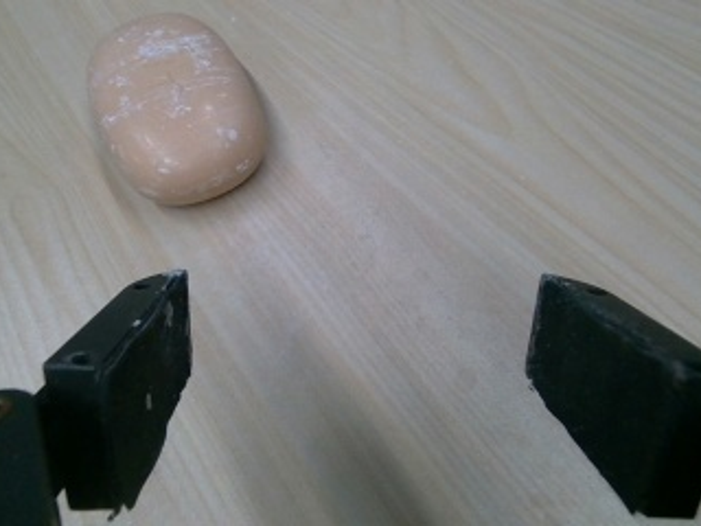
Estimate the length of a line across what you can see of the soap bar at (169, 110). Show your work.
Actual span ≈ 5.8 cm
Edges: (108, 148), (243, 67)
Apparent span = √((243 - 108)² + (148 - 67)²) = 157 px
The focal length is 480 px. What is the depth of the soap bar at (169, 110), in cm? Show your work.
Depth = focal length · actual span / apparent span = 480 · 5.8 / 157 = 17.7 cm
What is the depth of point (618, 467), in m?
0.07
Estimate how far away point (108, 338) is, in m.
0.07
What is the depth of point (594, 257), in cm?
15.8
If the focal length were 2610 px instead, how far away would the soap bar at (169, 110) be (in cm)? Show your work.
Depth = focal length · actual span / apparent span = 2610 · 5.8 / 157 = 96.4 cm
